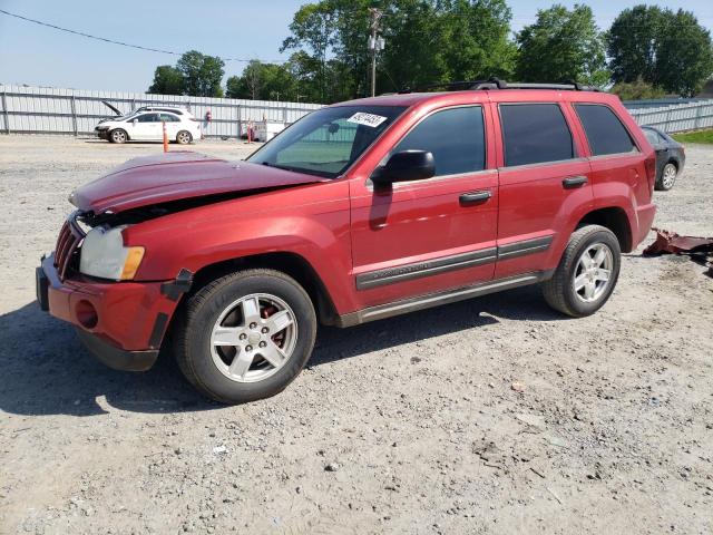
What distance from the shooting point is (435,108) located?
397 centimetres

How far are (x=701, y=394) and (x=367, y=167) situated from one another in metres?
2.55

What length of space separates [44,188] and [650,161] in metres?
9.82

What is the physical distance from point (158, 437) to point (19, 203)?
7.50 m

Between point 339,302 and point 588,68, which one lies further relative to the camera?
point 588,68

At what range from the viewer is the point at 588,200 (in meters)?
4.64

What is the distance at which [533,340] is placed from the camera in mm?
4445

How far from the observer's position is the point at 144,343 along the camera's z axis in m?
3.10

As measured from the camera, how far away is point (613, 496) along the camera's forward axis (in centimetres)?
266

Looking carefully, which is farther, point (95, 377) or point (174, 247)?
point (95, 377)

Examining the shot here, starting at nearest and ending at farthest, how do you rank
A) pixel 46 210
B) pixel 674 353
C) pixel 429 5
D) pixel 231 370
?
pixel 231 370 < pixel 674 353 < pixel 46 210 < pixel 429 5

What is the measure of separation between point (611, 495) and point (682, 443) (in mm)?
730

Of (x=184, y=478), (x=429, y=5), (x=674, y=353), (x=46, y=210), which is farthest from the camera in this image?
(x=429, y=5)

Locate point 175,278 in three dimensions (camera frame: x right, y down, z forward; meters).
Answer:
(-0.96, 0.06, 3.05)

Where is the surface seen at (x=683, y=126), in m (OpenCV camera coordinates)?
(20.08, -8.65, 35.38)

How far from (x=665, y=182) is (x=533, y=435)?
1191 centimetres

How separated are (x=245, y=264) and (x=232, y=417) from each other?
88 cm

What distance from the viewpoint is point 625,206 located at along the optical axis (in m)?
4.95

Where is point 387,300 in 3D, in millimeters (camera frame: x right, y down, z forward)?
(203, 218, 3824)

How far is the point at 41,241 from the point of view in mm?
6789

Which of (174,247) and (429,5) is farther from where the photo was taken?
(429,5)

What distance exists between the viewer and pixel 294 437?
121 inches

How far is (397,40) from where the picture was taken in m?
68.9
